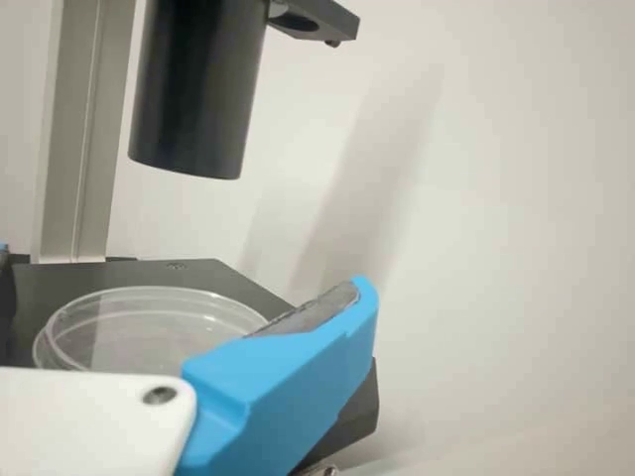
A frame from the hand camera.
Seen from the camera, pixel (x=504, y=238) lies at a depth of 301 mm.
Relative to the camera, pixel (x=395, y=230) sits at a depth of 351 mm.
Depth comparison of pixel (x=10, y=25) and pixel (x=570, y=224): the farther is pixel (x=10, y=25).
From where the picture was taken, pixel (x=501, y=192) is about 299 mm away.
Looking through the camera, pixel (x=579, y=180) is about 277 mm away.
The photo places pixel (x=436, y=123) at a depth of 320 mm.
